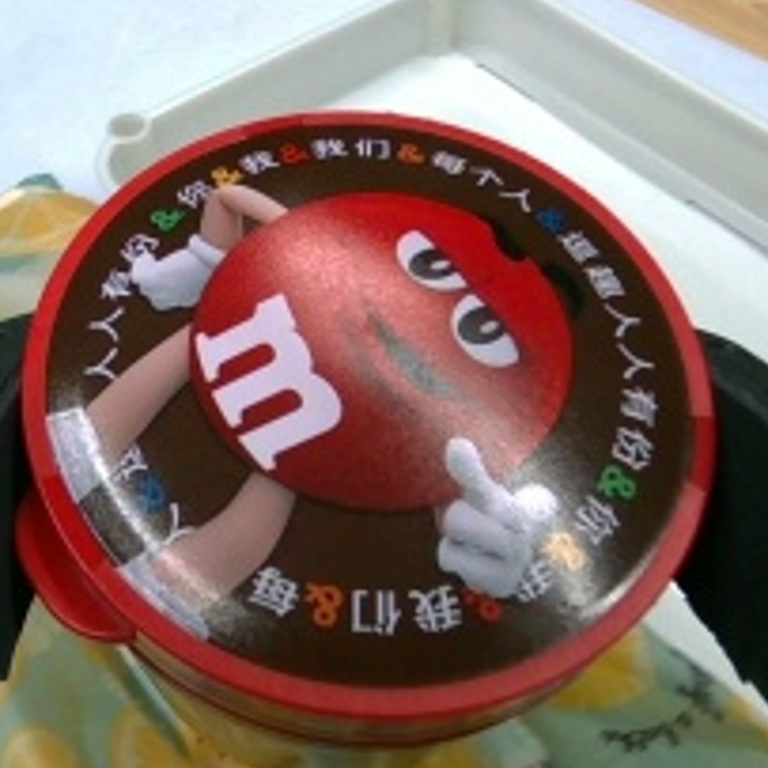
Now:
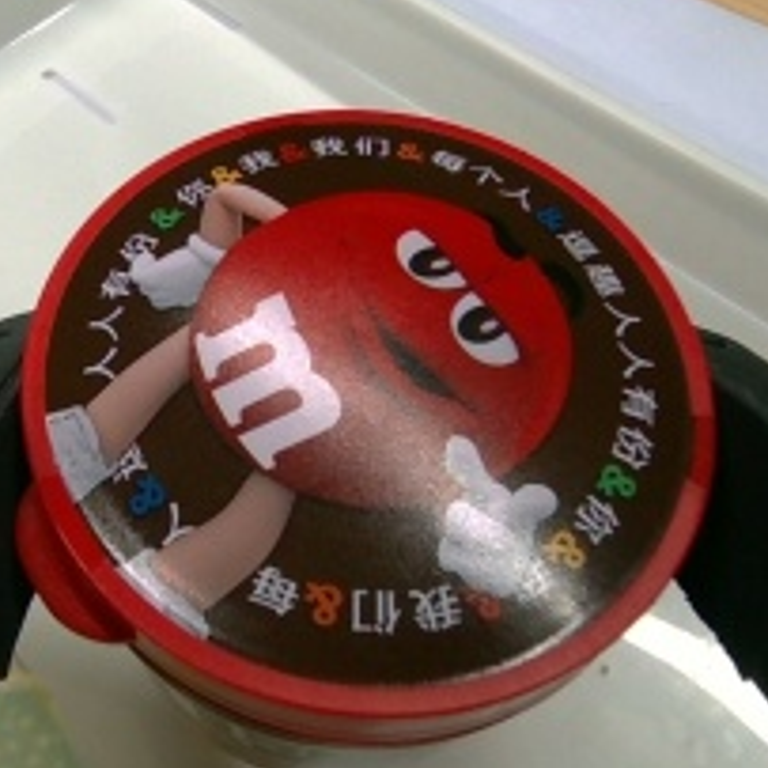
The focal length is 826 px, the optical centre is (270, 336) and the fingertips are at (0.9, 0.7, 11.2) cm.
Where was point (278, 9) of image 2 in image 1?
[564, 88]
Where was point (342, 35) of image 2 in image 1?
[618, 110]
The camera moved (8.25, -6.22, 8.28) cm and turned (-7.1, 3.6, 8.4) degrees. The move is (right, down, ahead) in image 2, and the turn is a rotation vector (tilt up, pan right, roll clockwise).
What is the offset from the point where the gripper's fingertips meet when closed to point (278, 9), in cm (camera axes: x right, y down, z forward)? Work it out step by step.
Same point in image 1: (564, 88)
Lens distortion: small
With the camera's turn undone = (564, 88) rotated by (7.1, -3.6, -8.4) degrees = (472, -61)
Shift in x = 472 - 278 = 194 px
Pixels from centre = 472 - 270 = 202 px
Depth = (focal length * move right - pixels from centre * move ahead) / shift = (826 * 8.25 - 202 * 8.28) / 194 = (6814.5 - 1672.56) / 194 = 5141.94 / 194 = 26.5 cm
Right of the camera = (x - centre x) * depth / focal length = (278 - 270) * 26.5 / 826 = 0.3 cm
Down from the camera = (y - centre y) * depth / focal length = (9 - 336) * 26.5 / 826 = -10.5 cm
Offset = (right, down, depth) - fingertips = (0.3, -10.5, 26.5) - (0.9, 0.7, 11.2) = (-0.6, -11.2, 15.3) cm
Between the fingers? no
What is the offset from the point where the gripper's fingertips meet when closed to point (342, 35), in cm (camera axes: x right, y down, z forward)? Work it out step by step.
Same point in image 1: (618, 110)
Lens distortion: small
With the camera's turn undone = (618, 110) rotated by (7.1, -3.6, -8.4) degrees = (528, -44)
Shift in x = 528 - 342 = 186 px
Pixels from centre = 528 - 270 = 258 px
Depth = (focal length * move right - pixels from centre * move ahead) / shift = (826 * 8.25 - 258 * 8.28) / 186 = (6814.5 - 2136.24) / 186 = 4678.26 / 186 = 25.2 cm
Right of the camera = (x - centre x) * depth / focal length = (342 - 270) * 25.2 / 826 = 2.2 cm
Down from the camera = (y - centre y) * depth / focal length = (35 - 336) * 25.2 / 826 = -9.2 cm
Offset = (right, down, depth) - fingertips = (2.2, -9.2, 25.2) - (0.9, 0.7, 11.2) = (1.3, -9.9, 14.0) cm
Between the fingers? no
